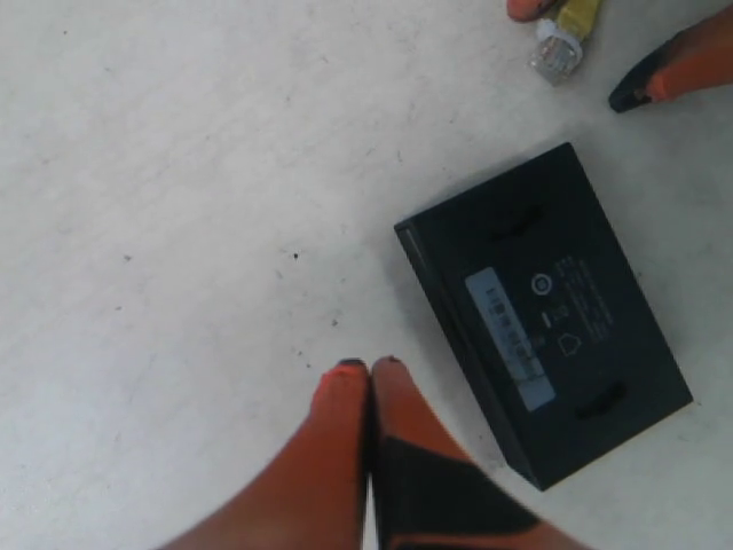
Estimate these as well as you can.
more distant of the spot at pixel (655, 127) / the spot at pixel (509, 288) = spot at pixel (655, 127)
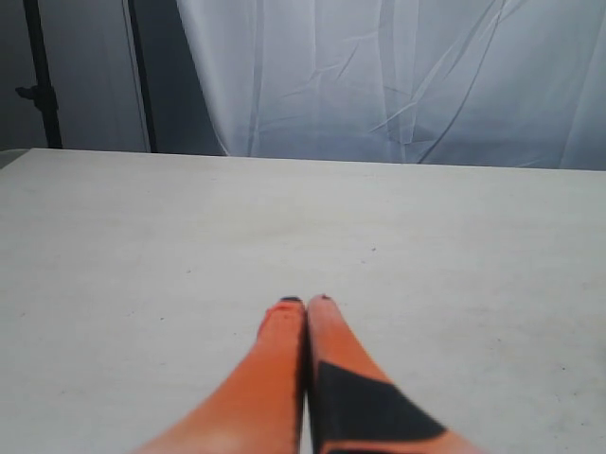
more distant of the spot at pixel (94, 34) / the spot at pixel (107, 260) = spot at pixel (94, 34)
